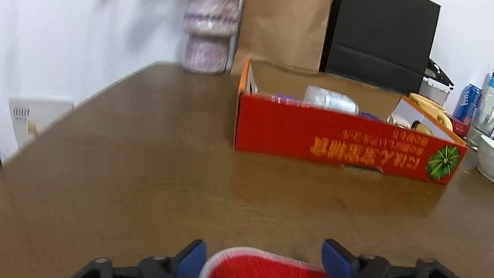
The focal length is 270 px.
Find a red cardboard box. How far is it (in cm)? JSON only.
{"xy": [338, 141], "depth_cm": 29.3}
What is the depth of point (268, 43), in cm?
57.6
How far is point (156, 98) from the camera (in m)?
0.40
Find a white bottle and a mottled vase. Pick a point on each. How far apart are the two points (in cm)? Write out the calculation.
White bottle: pixel (333, 100), depth ≈ 41.1 cm
Mottled vase: pixel (210, 26), depth ≈ 50.7 cm
Difference across the image ≈ 30.8 cm
Depth difference = 50.7 − 41.1 = 9.6 cm
Straight-line distance = √(difference across the image² + depth difference²) = √(30.8² + 9.6²) = 32.3 cm
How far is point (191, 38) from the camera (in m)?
0.54
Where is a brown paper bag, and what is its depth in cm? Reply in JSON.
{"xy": [284, 23], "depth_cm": 54.9}
